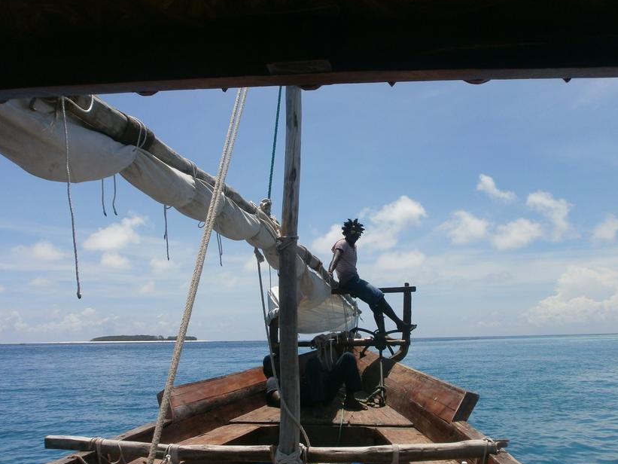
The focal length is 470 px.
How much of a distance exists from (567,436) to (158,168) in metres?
14.5

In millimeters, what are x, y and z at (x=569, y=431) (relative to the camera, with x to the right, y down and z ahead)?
(7751, 5957, 13807)

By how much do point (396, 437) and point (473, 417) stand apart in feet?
43.5

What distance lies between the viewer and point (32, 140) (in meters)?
2.39

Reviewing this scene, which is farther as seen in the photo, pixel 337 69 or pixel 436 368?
pixel 436 368

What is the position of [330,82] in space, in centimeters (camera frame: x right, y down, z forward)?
(6, -45, 145)

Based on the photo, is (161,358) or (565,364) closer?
(565,364)

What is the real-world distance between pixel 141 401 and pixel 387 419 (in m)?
20.5

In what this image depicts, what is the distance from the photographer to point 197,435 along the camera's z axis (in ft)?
16.7

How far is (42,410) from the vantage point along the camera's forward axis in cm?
2134

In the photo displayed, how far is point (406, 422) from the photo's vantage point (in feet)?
18.5

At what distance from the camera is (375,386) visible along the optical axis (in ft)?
26.9

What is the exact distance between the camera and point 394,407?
22.1ft

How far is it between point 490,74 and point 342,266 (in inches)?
264

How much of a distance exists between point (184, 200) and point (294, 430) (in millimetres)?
1876

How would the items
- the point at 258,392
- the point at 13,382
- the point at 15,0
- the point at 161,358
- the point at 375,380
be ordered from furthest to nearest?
the point at 161,358 → the point at 13,382 → the point at 375,380 → the point at 258,392 → the point at 15,0

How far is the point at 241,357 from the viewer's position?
71.1 metres

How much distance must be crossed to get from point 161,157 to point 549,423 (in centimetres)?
1601

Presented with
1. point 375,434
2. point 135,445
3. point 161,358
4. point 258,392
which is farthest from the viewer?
point 161,358

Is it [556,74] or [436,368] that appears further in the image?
[436,368]

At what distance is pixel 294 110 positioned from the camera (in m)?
3.03

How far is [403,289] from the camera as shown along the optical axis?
29.0ft

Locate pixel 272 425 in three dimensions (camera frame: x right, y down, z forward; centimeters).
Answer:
(-44, 229, 549)
